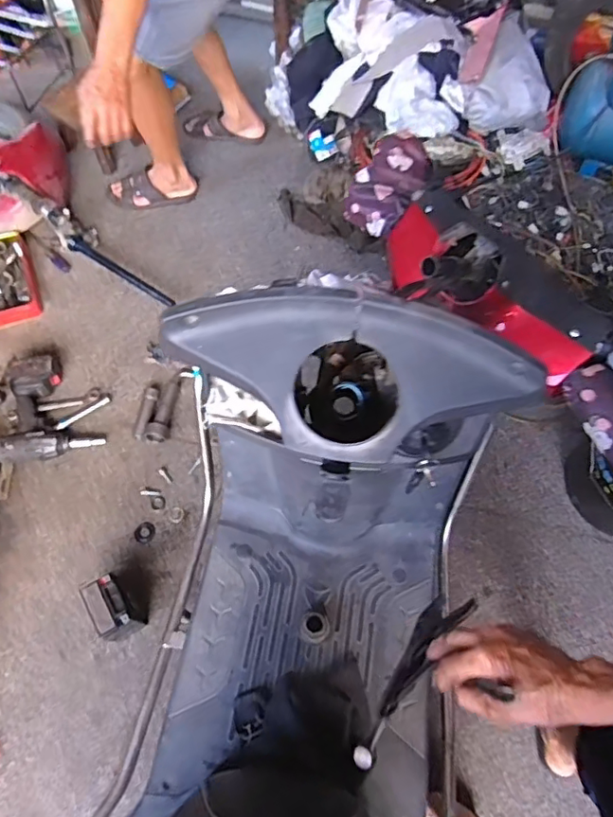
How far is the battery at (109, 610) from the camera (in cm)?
119.1
